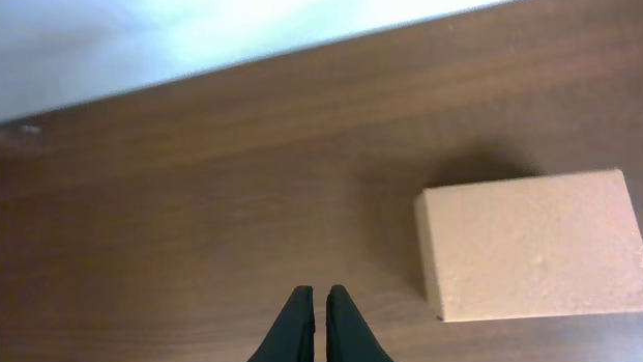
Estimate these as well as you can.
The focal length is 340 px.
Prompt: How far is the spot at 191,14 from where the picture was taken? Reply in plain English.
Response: Along the camera's viewing axis, the spot at 191,14 is 0.438 m out.

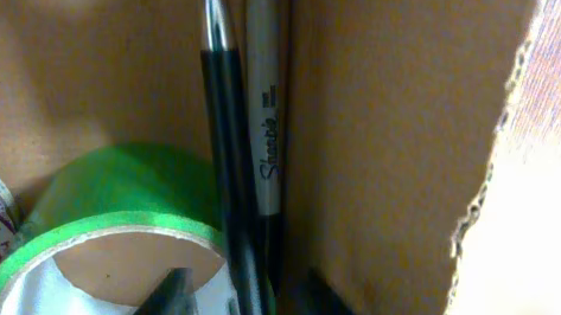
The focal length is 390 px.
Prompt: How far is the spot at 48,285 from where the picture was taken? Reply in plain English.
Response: Along the camera's viewing axis, the spot at 48,285 is 0.148 m out.

